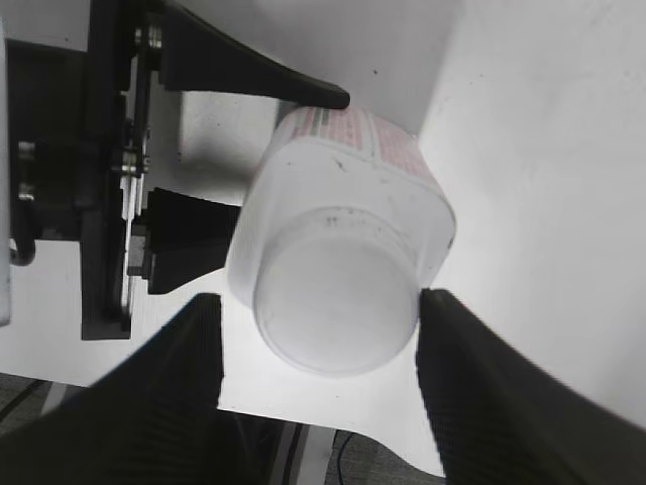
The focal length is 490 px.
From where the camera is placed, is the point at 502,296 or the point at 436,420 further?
the point at 502,296

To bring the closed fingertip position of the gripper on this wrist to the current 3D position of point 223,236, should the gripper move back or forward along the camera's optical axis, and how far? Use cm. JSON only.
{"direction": "forward", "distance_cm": 6.6}

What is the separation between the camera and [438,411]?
106mm

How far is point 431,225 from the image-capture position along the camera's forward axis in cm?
13.6

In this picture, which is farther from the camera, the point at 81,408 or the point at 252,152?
the point at 252,152

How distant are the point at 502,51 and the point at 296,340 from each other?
156mm

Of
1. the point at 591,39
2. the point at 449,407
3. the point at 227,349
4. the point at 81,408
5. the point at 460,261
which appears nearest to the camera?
the point at 81,408

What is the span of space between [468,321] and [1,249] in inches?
3.74

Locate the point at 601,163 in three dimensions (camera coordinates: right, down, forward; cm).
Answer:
(12.5, -2.8, 22.7)

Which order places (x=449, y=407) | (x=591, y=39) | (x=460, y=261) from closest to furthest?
(x=449, y=407) → (x=591, y=39) → (x=460, y=261)

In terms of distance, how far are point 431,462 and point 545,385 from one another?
0.277m

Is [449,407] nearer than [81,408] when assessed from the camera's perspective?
No

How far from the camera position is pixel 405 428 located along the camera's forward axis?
31.1 centimetres

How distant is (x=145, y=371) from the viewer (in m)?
0.083

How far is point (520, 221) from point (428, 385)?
155mm

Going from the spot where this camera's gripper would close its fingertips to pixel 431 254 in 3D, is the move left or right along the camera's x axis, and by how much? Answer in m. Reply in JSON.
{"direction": "right", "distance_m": 0.031}

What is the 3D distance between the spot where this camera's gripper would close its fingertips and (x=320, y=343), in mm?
4

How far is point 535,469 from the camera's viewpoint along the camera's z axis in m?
0.061

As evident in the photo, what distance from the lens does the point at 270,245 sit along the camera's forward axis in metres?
0.129

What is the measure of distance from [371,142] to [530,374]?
0.271ft

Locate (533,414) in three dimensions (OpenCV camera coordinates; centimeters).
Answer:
(2.9, 2.7, 7.0)

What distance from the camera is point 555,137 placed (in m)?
0.223

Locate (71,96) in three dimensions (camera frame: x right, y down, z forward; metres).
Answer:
(-0.074, -0.037, 0.145)

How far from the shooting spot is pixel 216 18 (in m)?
0.207

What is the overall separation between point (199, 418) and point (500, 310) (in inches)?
8.03

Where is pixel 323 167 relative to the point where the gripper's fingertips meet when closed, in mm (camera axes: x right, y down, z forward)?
(1, -41, 9)

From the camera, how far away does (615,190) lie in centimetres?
23.2
